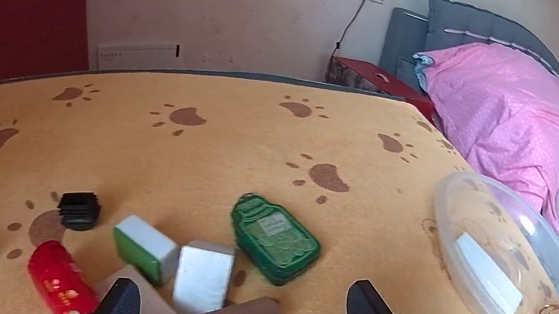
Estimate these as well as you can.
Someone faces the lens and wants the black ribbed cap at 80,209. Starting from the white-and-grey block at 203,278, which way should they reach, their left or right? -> right
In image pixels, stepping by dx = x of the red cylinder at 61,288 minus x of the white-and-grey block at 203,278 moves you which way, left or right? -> left
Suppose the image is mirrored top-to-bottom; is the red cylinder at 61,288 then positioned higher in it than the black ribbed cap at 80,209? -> yes
